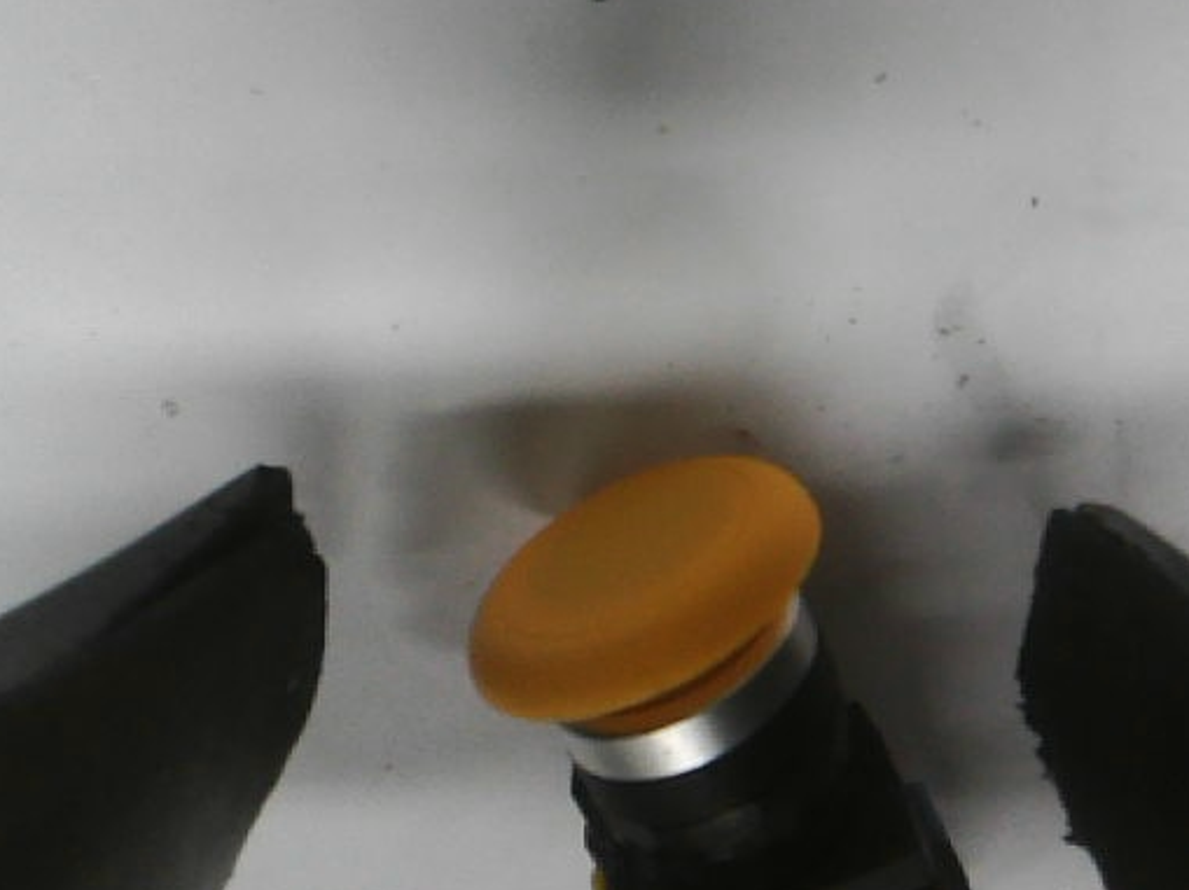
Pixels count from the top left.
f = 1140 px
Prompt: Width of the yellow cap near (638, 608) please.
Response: 3.8cm

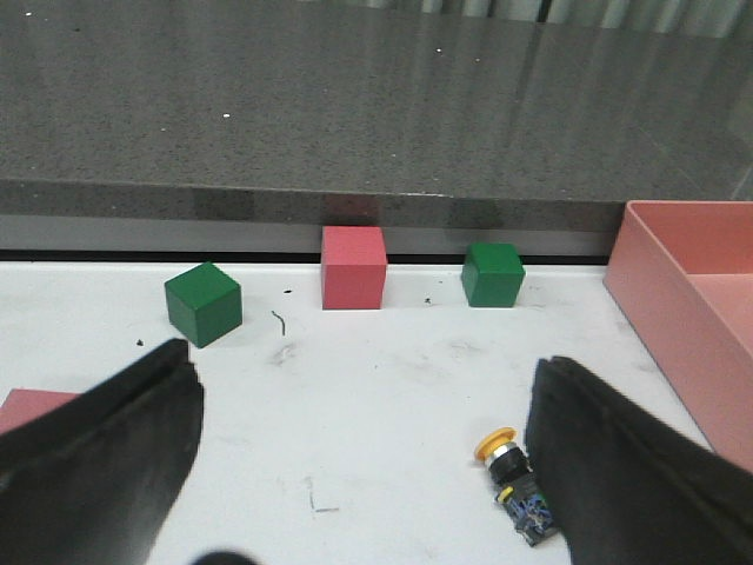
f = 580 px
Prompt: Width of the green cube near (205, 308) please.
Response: 7.2cm

